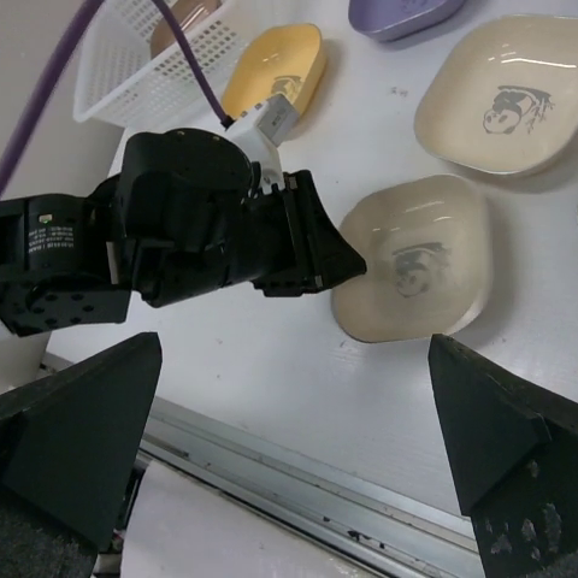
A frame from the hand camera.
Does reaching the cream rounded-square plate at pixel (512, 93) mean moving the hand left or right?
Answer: right
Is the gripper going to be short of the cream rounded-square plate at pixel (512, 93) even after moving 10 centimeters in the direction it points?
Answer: yes
